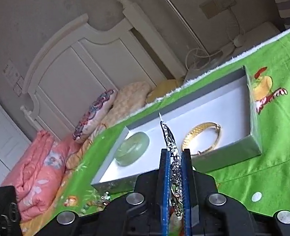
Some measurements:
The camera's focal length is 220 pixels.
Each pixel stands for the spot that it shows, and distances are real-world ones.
need distance the spot at pixel (145, 142) to the spot at pixel (12, 31)
1.701 m
need distance the spot at pixel (209, 203) to the spot at pixel (286, 18)
0.826 m
need distance the spot at pixel (278, 143) to the spot at pixel (19, 5)
1.778 m
